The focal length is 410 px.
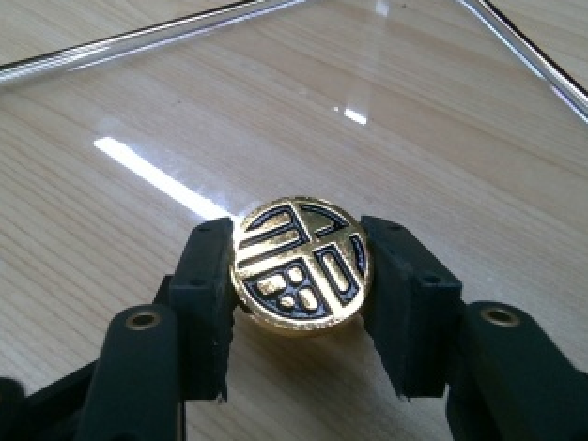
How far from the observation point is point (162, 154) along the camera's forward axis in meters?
0.142

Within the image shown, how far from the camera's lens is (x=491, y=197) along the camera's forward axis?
0.138 metres

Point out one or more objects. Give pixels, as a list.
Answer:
- glass lid (53, 164)

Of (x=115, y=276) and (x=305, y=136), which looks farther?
(x=305, y=136)

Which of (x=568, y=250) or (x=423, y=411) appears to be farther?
(x=568, y=250)

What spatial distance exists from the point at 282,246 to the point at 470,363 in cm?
3.9

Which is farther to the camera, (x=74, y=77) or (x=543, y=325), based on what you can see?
(x=74, y=77)

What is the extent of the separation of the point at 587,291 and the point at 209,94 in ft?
0.456

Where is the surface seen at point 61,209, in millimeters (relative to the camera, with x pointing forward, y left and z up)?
(131, 78, 4)

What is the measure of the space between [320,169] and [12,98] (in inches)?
4.91

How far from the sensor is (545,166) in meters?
0.144

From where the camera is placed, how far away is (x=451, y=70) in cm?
16.3

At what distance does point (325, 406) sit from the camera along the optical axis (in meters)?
0.107

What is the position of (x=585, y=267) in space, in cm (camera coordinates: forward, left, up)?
(12.7, -8.6, -1.4)

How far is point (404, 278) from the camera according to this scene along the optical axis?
7.3 cm

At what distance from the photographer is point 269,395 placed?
108mm

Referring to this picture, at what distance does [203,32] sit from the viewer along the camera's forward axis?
0.561 ft

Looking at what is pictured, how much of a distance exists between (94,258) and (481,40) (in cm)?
17.0
